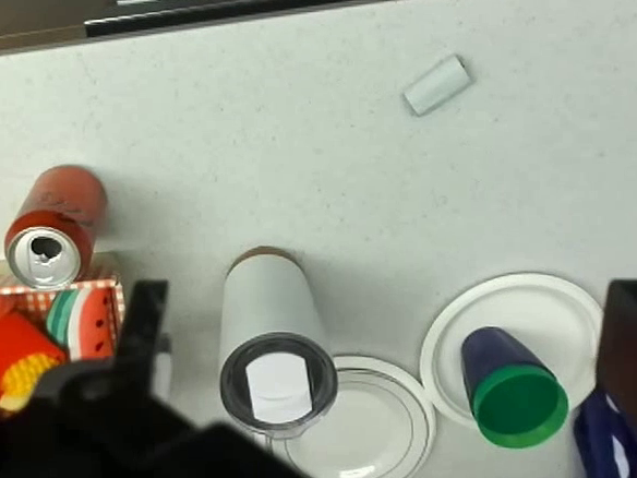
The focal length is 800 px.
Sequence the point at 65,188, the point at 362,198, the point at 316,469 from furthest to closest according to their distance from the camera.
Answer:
the point at 316,469
the point at 362,198
the point at 65,188

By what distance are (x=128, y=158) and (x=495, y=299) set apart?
1.200ft

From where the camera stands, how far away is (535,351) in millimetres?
803

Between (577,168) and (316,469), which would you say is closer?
(577,168)

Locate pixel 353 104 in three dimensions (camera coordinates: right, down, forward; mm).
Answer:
(29, -116, 688)

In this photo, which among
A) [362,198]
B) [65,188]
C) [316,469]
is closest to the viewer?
[65,188]

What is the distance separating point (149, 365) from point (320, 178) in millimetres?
594

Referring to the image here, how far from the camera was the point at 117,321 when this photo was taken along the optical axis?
689mm

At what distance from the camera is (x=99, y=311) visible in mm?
680

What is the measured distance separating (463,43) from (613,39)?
0.125 meters

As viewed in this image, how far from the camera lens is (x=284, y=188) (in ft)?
2.337

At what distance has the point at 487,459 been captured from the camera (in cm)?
86.4

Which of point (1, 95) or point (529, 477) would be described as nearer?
point (1, 95)

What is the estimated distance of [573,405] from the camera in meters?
0.831

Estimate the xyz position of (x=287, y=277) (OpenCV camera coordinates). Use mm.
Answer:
(-28, 33, 686)

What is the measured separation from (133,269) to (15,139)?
0.159 metres

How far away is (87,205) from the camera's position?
24.98 inches

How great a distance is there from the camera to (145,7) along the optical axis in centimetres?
71.2

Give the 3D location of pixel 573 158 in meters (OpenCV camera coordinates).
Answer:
(0.221, -0.071, 0.732)

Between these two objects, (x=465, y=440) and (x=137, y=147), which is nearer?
(x=137, y=147)

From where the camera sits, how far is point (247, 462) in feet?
0.305

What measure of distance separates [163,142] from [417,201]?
23.3 centimetres

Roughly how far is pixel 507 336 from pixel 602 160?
0.586 feet
